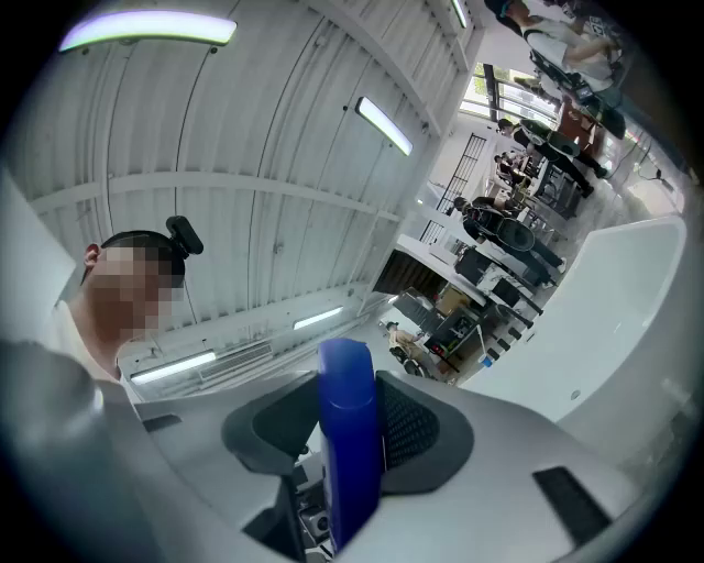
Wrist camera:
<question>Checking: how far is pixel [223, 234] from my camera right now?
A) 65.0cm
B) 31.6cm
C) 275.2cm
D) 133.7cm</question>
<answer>D</answer>
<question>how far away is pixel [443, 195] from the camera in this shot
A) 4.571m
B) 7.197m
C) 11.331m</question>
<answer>B</answer>
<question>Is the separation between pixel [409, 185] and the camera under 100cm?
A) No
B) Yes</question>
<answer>A</answer>
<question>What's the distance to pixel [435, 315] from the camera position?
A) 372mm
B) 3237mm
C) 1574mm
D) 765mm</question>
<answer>B</answer>
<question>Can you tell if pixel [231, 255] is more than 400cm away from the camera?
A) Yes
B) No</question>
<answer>B</answer>
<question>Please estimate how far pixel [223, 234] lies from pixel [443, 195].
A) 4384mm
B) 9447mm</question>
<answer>B</answer>
